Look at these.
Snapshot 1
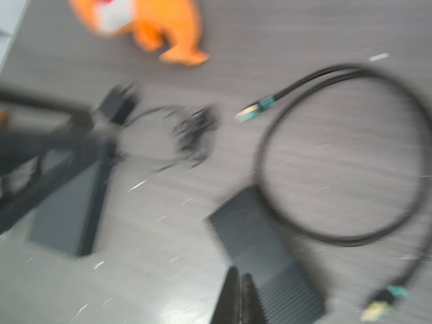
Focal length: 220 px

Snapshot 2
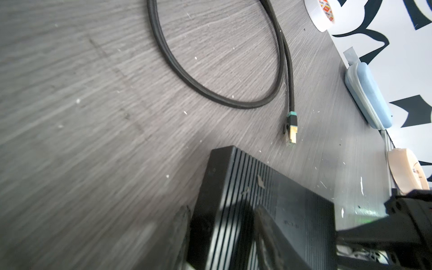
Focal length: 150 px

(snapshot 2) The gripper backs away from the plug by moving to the left.
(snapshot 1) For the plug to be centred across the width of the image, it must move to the right.
